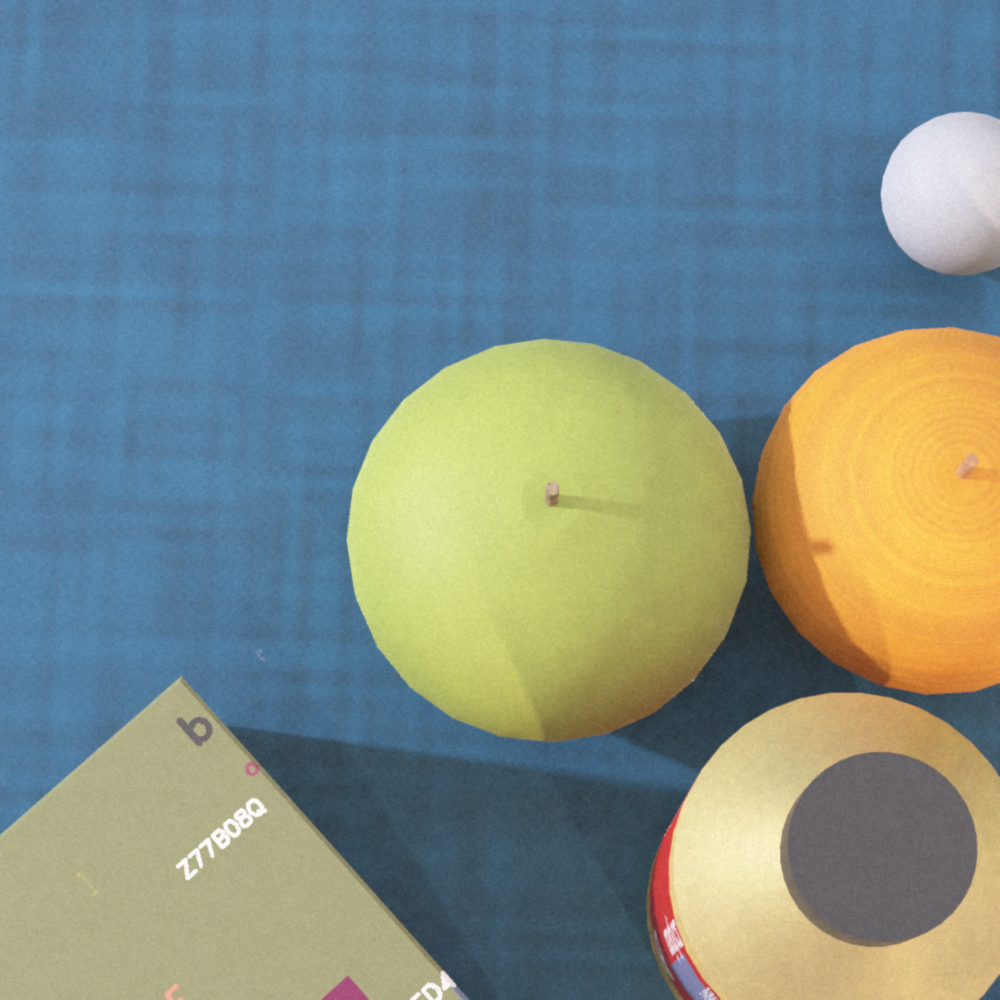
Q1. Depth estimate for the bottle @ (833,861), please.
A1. 44.4 cm

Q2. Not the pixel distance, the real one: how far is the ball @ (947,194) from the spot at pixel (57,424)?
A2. 19.2 cm

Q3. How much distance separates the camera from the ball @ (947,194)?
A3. 57.5 cm

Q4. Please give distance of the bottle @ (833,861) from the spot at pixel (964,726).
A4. 14.7 cm

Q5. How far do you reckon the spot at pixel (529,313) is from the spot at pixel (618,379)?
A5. 7.2 cm

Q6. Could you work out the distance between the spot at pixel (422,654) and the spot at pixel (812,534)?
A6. 7.8 cm

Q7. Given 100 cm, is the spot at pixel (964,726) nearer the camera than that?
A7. yes

